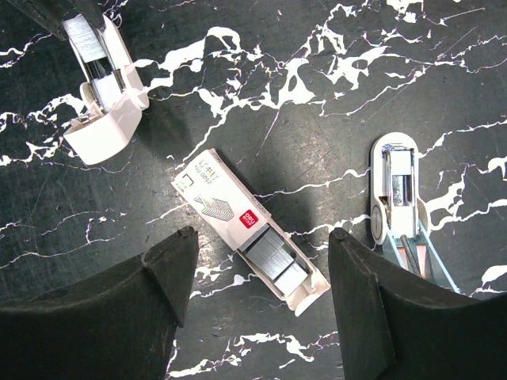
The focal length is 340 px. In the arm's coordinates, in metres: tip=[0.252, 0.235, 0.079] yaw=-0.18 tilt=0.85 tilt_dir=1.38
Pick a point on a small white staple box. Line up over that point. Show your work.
Small white staple box: at (207, 184)
Spot straight below the gripper: (263, 222)
Error right in the image ≈ -0.031 m
Error up in the image ≈ 0.022 m
Image right, in the arm's axes = (cos(yaw), sin(yaw)) = (cos(-0.18), sin(-0.18)) = (0.984, -0.179)
Image up, in the arm's axes = (-sin(yaw), cos(yaw)) = (0.179, 0.984)
Move = error right × image right + error up × image up = -0.031 × (0.984, -0.179) + 0.022 × (0.179, 0.984) = (-0.027, 0.027) m
Goal = tip + move = (0.252, 0.235) + (-0.027, 0.027) = (0.225, 0.262) m
Distance to move = √((-0.027)² + 0.027²) = 0.038 m
Lined up before the move (within 0.02 m)? 0.038 ≥ 0.02, so no
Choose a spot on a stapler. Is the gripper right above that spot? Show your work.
Stapler: at (99, 134)
Spot straight below the gripper: (263, 222)
Error right in the image ≈ -0.068 m
Error up in the image ≈ 0.043 m
Image right, in the arm's axes = (cos(yaw), sin(yaw)) = (cos(-0.18), sin(-0.18)) = (0.984, -0.179)
Image up, in the arm's axes = (-sin(yaw), cos(yaw)) = (0.179, 0.984)
Move = error right × image right + error up × image up = -0.068 × (0.984, -0.179) + 0.043 × (0.179, 0.984) = (-0.059, 0.054) m
Goal = tip + move = (0.252, 0.235) + (-0.059, 0.054) = (0.193, 0.289) m
Distance to move = √((-0.059)² + 0.054²) = 0.080 m
Lined up (within 0.02 m)? 0.080 ≥ 0.02, so no
